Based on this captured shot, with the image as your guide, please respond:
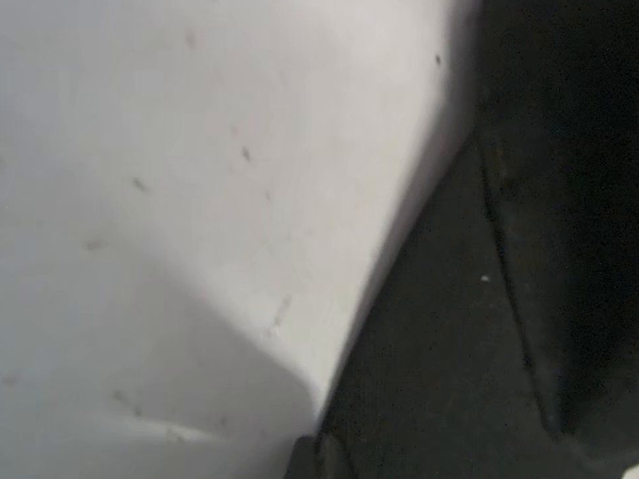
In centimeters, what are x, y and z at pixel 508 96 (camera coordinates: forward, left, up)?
(9.6, -4.2, 3.0)

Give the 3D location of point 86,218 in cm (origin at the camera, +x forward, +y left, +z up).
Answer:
(6.2, 3.2, 0.3)

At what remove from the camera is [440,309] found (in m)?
0.109

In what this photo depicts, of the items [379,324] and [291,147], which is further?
[379,324]

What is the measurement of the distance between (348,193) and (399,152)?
1.4 cm

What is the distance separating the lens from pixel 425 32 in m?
0.084

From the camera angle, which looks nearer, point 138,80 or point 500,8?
point 138,80

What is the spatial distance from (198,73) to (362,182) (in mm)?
37

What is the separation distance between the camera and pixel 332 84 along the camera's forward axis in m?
0.077

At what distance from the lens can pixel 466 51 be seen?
91 mm

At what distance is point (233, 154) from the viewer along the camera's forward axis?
71mm

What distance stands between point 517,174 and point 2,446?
10.6 centimetres

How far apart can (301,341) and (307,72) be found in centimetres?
4.8

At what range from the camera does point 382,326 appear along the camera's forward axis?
103mm

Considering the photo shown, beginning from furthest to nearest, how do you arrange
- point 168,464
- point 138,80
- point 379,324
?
point 379,324 > point 168,464 > point 138,80

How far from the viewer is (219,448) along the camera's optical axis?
0.285 feet

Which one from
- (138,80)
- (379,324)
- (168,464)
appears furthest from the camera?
(379,324)

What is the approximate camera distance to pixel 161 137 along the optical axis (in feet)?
0.210

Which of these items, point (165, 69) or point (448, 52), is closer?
point (165, 69)

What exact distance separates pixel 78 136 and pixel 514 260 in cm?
9.8

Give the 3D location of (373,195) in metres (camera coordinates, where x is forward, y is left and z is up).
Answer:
(0.090, -0.011, 0.009)

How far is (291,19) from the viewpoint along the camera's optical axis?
0.069 m

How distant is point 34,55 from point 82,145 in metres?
0.011
